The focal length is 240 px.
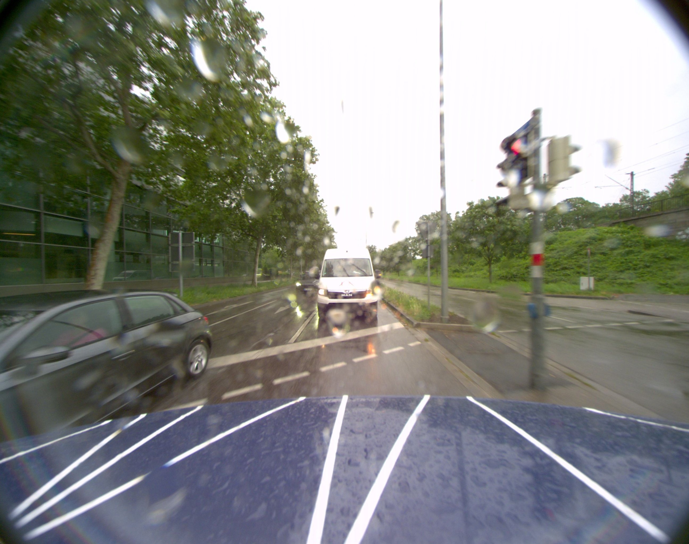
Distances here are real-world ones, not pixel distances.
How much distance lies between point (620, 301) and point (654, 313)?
5.22 metres

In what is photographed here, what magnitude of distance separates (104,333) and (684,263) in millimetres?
31838

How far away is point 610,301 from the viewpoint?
13.7 m

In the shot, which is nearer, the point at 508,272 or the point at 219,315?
the point at 219,315

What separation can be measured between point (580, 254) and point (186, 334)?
31285 mm

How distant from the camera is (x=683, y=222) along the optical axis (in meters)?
19.5

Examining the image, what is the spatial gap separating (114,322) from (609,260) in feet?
99.4

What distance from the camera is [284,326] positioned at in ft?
25.6

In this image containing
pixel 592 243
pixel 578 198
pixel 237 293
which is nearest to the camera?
pixel 237 293

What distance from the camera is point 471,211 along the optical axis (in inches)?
900

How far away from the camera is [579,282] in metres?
18.9

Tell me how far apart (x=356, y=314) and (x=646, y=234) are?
30.3 m

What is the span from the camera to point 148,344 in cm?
282

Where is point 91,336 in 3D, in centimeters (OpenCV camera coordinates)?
(-265, 65, 252)

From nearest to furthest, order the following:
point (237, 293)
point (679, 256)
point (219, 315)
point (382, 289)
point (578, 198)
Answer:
point (219, 315) < point (382, 289) < point (237, 293) < point (679, 256) < point (578, 198)

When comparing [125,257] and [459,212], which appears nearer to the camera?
[125,257]

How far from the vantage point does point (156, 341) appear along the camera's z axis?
2942 millimetres

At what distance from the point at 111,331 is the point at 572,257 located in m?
31.5

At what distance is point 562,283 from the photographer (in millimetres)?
19832

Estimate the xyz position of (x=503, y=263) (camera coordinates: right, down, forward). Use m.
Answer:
(20.86, -1.50, 32.09)

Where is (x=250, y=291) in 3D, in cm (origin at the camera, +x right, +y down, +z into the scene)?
(-755, 135, 1909)

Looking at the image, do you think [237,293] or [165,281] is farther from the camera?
[165,281]

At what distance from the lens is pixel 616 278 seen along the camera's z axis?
1799 centimetres
